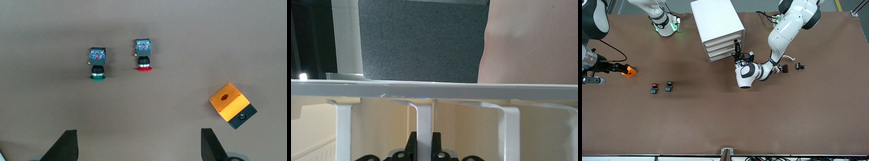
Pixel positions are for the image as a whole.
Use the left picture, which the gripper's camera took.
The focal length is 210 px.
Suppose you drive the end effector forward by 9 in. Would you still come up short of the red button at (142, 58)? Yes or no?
yes
